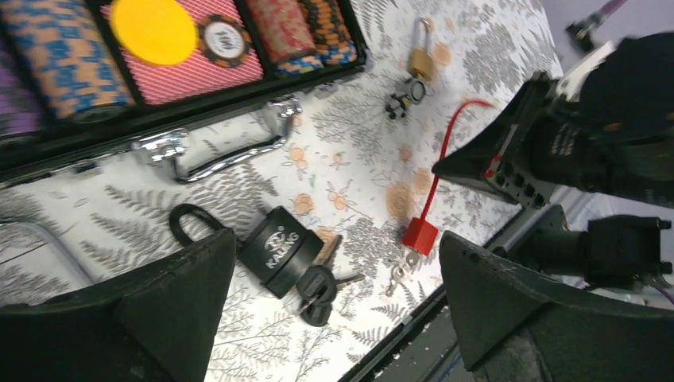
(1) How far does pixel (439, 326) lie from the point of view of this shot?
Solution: Roughly 37.8 cm.
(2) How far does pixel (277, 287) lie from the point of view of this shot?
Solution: Roughly 25.4 cm.
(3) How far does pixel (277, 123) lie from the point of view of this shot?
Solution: Roughly 27.1 cm.
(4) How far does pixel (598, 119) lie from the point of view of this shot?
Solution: Roughly 16.8 cm.
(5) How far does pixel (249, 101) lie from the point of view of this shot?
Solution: Roughly 24.2 cm.
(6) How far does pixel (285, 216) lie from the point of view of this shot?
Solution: Roughly 26.2 cm.
